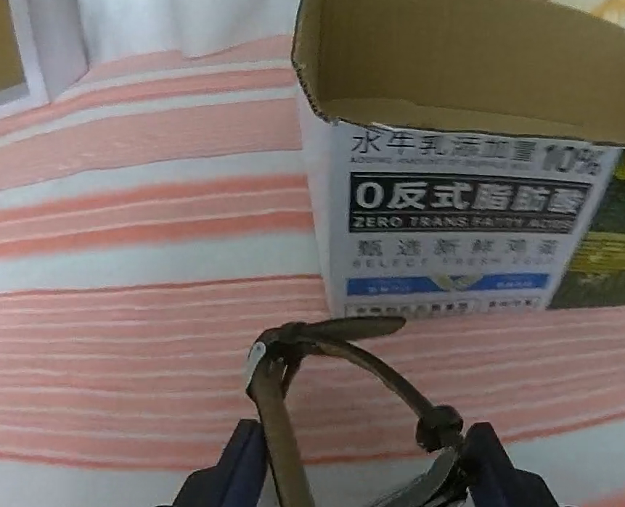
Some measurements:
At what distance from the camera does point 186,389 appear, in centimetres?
Around 14.3 centimetres.
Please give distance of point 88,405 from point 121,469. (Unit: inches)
approx 1.2 inches
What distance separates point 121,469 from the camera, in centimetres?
About 12.0 centimetres.
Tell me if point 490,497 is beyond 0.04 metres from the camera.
Yes
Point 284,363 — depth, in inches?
Estimated at 5.0 inches.
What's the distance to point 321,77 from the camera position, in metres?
Depth: 0.286 metres.
